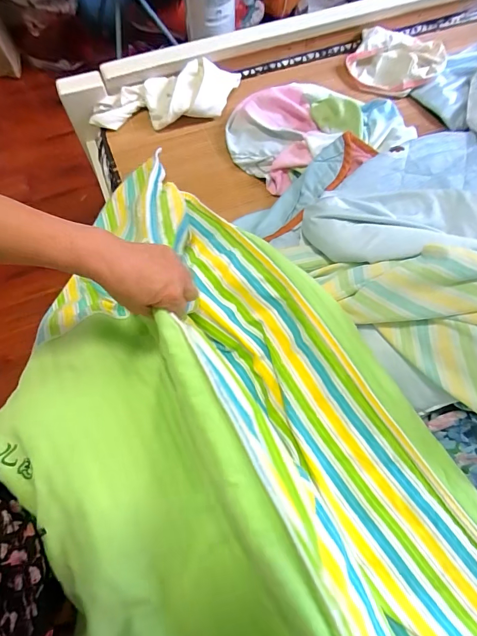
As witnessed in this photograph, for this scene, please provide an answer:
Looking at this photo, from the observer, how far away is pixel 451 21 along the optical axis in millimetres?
896

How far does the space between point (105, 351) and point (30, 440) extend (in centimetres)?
13.7

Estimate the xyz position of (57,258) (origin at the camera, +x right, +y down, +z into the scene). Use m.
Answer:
(-0.177, -0.058, 0.346)

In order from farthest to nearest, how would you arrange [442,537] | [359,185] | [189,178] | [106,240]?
[189,178]
[359,185]
[442,537]
[106,240]

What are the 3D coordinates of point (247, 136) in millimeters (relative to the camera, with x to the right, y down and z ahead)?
(19, -387, 756)

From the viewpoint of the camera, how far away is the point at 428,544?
0.445 meters

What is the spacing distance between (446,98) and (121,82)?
70.5cm

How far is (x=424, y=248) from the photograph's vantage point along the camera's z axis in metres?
0.474

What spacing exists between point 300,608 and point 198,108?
82.8cm

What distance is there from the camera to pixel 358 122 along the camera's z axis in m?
0.685

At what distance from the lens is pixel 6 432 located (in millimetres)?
408

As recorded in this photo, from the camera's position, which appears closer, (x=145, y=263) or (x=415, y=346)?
(x=145, y=263)

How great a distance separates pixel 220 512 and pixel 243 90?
0.861 metres

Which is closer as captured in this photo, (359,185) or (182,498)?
(182,498)

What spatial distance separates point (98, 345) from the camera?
1.628 feet

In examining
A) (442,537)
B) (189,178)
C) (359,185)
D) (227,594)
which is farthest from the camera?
(189,178)

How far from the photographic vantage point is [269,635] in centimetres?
38.9

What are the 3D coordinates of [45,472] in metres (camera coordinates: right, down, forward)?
(-0.212, 0.170, 0.390)

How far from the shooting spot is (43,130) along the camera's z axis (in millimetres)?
1343

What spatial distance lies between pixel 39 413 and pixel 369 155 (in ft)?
2.222

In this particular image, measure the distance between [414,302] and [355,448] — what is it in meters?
0.214

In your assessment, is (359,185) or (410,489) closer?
(410,489)

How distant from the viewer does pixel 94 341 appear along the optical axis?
0.501 meters
